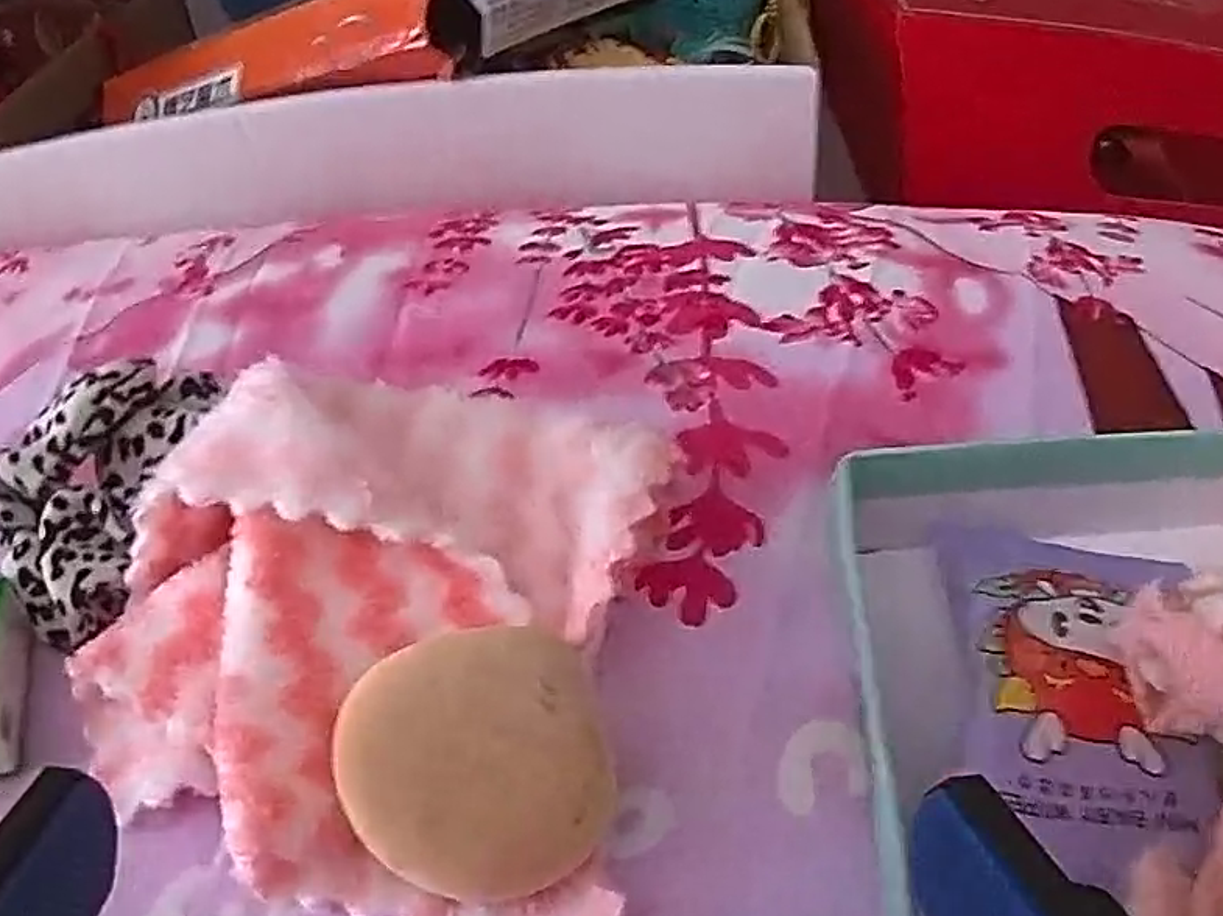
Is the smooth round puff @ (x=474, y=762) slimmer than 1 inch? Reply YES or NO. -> NO.
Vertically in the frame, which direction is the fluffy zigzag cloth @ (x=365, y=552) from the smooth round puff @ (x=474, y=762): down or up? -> Up.
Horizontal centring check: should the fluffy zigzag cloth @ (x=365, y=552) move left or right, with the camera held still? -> Right.
